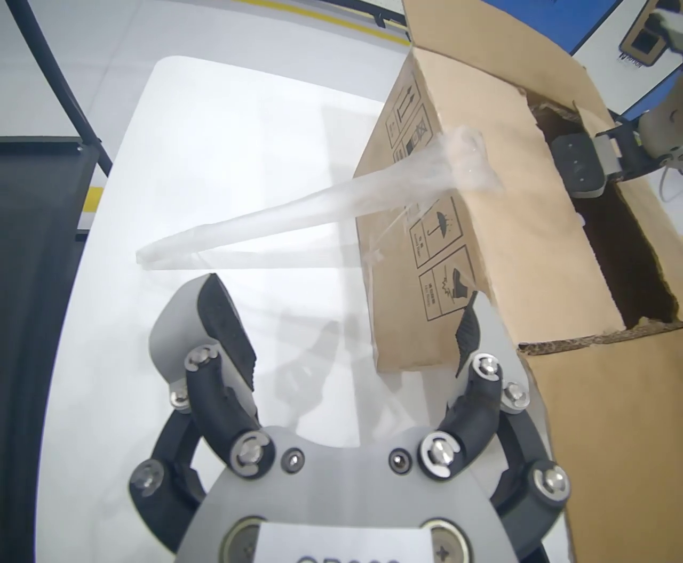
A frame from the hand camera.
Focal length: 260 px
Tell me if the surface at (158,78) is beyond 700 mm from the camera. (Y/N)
N
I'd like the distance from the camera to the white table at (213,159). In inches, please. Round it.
11 in
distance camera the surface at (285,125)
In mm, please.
342 mm
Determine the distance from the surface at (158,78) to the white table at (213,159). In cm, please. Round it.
15 cm
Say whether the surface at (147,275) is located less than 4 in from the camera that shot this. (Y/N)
N
